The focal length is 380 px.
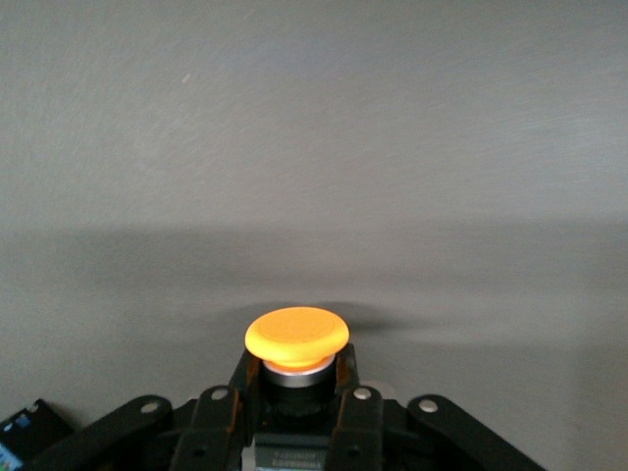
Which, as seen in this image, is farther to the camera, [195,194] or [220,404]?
[195,194]

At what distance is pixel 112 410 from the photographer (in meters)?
0.199

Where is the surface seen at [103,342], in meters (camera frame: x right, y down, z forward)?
(-0.109, 0.054, 0.193)

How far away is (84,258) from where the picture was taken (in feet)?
0.613

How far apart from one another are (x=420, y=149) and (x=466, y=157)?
2.0 cm

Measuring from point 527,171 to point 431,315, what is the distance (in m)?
0.077

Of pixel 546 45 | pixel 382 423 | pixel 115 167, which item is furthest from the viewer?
pixel 115 167

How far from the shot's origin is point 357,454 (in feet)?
0.275

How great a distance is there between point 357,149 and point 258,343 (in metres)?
0.092

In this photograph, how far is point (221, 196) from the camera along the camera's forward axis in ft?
0.580

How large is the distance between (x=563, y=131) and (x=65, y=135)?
0.225 meters

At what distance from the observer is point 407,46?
160 millimetres

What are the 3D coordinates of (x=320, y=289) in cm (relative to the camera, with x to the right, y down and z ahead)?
(0.2, 2.5, 18.0)

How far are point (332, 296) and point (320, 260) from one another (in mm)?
18

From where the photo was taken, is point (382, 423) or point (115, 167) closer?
point (382, 423)

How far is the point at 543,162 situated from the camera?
163 millimetres

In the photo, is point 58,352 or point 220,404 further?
point 58,352

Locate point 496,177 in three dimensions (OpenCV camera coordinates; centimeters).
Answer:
(7.9, -2.6, 16.6)

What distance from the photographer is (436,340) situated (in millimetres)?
180

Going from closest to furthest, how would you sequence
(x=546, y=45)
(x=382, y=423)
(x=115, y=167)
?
1. (x=382, y=423)
2. (x=546, y=45)
3. (x=115, y=167)

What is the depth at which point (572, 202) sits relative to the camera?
6.50 inches

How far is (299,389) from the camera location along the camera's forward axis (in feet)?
0.455

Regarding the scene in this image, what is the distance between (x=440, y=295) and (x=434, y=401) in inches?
2.92
